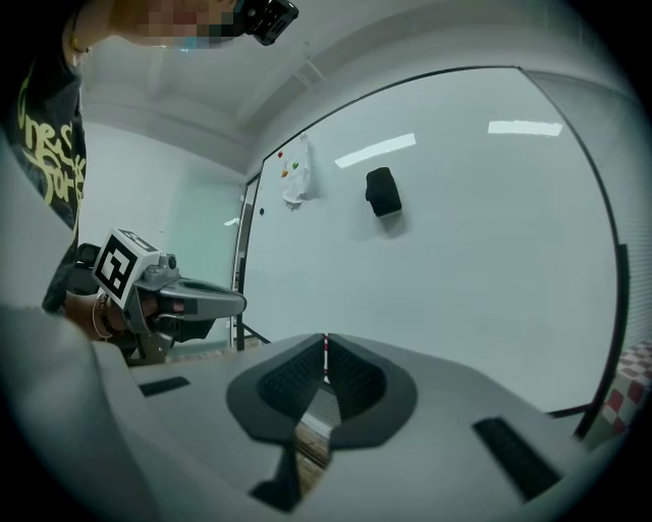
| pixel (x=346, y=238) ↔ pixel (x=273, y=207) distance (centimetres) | 38.5 |
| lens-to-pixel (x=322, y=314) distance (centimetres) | 36.6 |
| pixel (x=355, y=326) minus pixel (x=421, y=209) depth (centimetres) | 4.5 |
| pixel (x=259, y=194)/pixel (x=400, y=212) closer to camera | pixel (x=400, y=212) |
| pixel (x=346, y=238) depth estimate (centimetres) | 36.1 |
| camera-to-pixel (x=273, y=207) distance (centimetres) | 59.1 |
